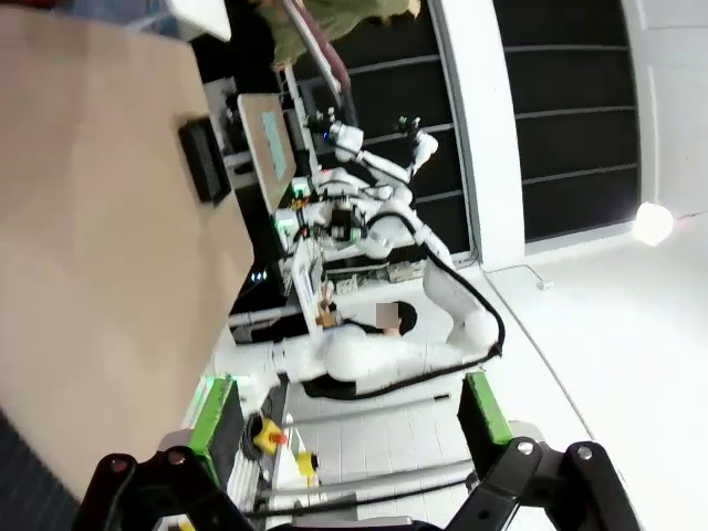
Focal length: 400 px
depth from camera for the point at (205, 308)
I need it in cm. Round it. 69
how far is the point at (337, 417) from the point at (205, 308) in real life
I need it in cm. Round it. 290
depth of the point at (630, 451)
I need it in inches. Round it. 90
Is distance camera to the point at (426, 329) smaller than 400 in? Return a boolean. True
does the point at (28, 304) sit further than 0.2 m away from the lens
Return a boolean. True
